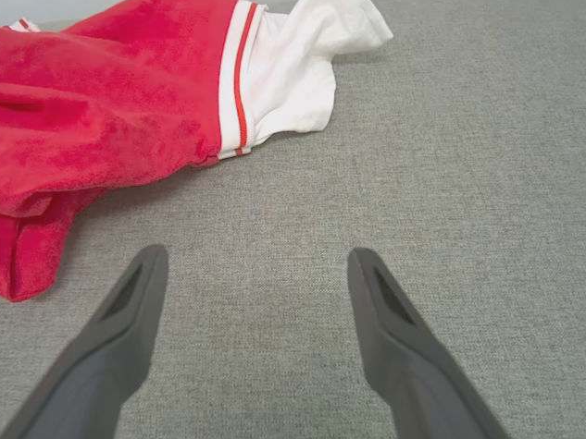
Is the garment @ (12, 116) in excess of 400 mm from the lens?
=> no
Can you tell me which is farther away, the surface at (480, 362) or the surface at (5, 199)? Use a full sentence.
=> When the surface at (480, 362) and the surface at (5, 199) are compared by camera distance, the farther is the surface at (480, 362).
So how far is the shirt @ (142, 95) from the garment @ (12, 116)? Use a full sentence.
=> Between the shirt @ (142, 95) and the garment @ (12, 116), the distance is 66 mm.
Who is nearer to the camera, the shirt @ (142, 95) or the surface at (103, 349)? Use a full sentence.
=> In the comparison between the shirt @ (142, 95) and the surface at (103, 349), the closer to the camera is the surface at (103, 349).
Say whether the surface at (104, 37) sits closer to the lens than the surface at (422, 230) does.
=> no
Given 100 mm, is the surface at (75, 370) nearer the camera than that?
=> yes
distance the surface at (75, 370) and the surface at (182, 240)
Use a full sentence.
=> The straight-line distance between the surface at (75, 370) and the surface at (182, 240) is 151 mm.
